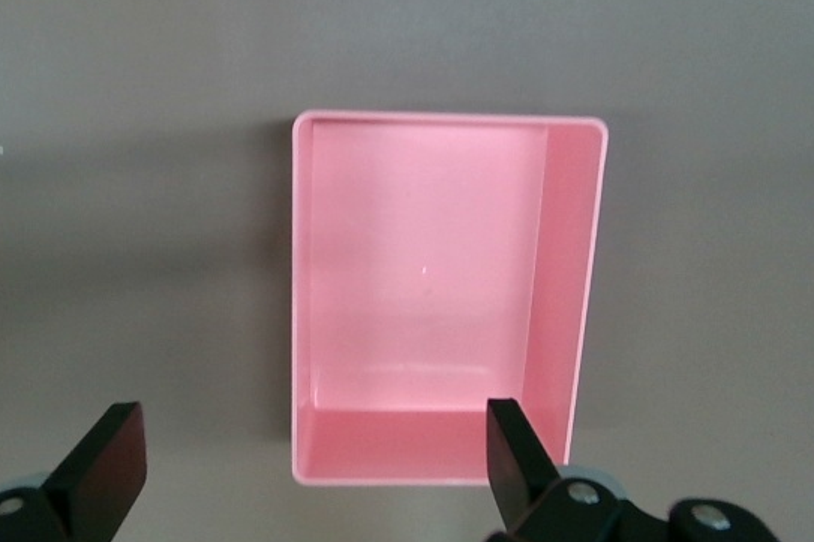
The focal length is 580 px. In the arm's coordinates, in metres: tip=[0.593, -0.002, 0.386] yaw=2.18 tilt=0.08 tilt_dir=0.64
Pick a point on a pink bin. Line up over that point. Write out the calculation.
Pink bin: pixel (439, 292)
Spot straight below the gripper: (337, 181)
Gap right in the picture ~ 0.099 m
Gap up in the picture ~ -0.114 m
Picture right, in the arm's axes = (cos(yaw), sin(yaw)) = (cos(2.18), sin(2.18)) = (-0.572, 0.820)
Picture up, in the arm's axes = (-sin(yaw), cos(yaw)) = (-0.820, -0.572)
Move = gap right * picture right + gap up * picture up = 0.099 * (-0.572, 0.820) + (-0.114) * (-0.820, -0.572) = (0.037, 0.146) m
Target = tip + move = (0.593, -0.002) + (0.037, 0.146) = (0.630, 0.144) m
Length of the move = sqrt(0.037**2 + 0.146**2) = 0.151 m
Lined up already (within 0.02 m)? 0.151 >= 0.02, so no
